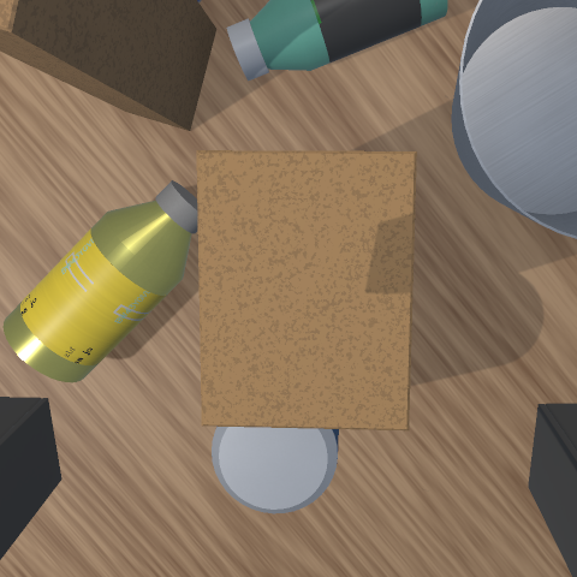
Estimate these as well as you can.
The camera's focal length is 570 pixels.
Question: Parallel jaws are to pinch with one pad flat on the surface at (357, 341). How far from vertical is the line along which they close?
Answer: 0 deg

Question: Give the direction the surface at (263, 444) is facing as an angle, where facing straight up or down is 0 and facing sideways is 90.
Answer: 0 deg

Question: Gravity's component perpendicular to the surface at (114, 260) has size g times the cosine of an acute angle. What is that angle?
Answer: 1 deg

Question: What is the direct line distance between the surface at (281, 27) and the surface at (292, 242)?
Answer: 19 centimetres

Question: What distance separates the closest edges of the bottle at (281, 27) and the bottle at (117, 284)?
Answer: 7 centimetres

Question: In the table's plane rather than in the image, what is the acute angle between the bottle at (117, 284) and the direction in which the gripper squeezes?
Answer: 44 deg

